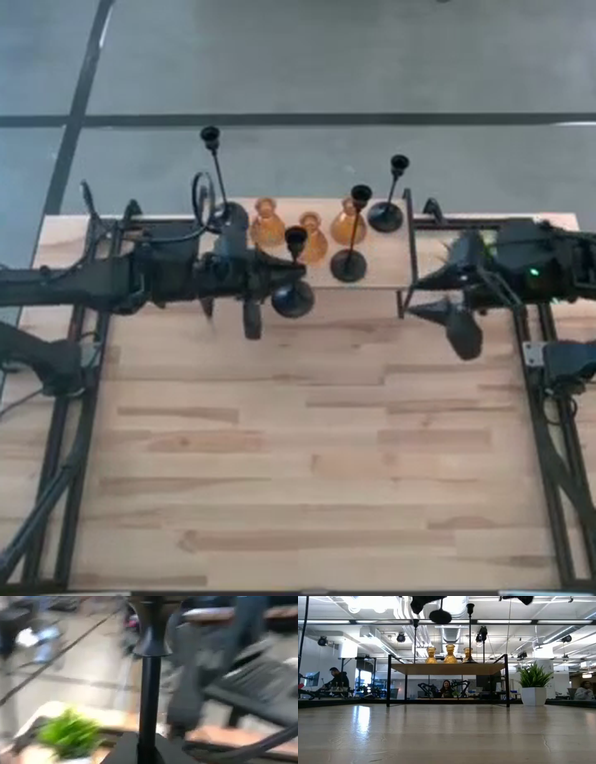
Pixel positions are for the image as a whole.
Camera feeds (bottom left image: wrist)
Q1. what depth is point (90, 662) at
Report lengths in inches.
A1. ~133.1 in

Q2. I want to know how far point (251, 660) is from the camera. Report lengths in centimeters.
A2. ~117.3 cm

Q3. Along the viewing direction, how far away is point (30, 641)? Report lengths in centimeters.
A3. ~304.5 cm

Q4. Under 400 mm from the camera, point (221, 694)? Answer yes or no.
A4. no

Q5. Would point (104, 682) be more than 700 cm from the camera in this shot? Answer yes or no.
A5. no

